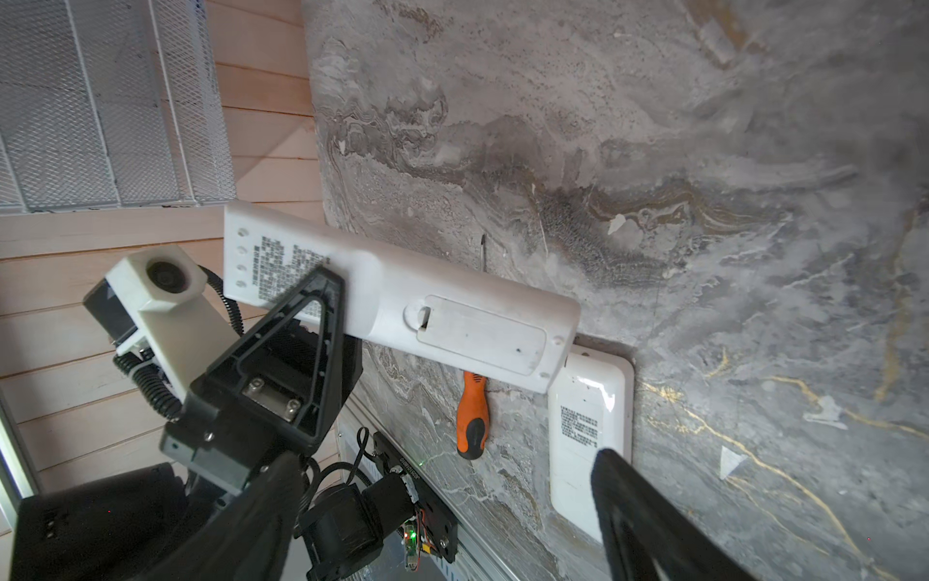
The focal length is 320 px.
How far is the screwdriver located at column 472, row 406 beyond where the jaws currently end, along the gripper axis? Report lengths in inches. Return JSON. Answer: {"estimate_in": 6.2}
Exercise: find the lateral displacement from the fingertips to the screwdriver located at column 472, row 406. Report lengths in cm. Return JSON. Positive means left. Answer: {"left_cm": -2.9}
